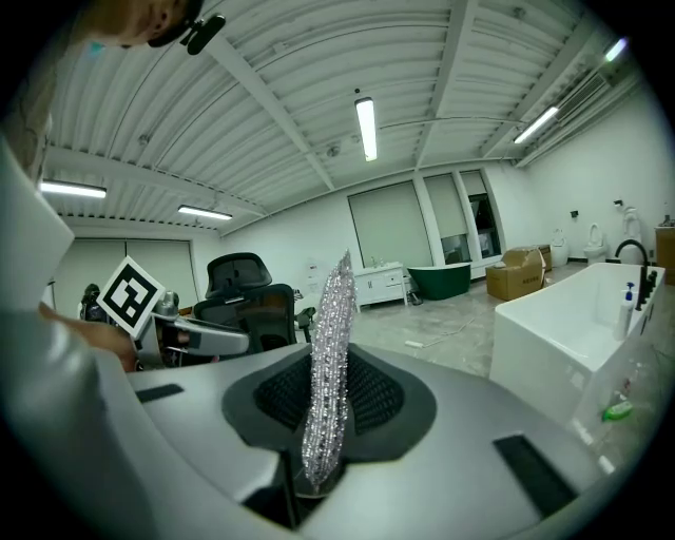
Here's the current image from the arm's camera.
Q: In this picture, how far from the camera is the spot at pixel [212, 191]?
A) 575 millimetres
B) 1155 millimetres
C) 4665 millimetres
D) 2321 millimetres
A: D) 2321 millimetres
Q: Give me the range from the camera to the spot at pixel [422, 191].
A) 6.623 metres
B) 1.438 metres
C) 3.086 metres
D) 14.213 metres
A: C) 3.086 metres
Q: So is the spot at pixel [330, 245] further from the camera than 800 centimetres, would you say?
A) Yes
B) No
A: B) No
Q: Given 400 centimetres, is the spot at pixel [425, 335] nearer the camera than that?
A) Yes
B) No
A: A) Yes
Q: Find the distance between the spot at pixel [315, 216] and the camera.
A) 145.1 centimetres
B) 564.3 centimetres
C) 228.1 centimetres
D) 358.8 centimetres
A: D) 358.8 centimetres
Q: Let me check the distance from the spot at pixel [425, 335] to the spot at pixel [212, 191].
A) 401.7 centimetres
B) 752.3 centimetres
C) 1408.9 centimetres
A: A) 401.7 centimetres
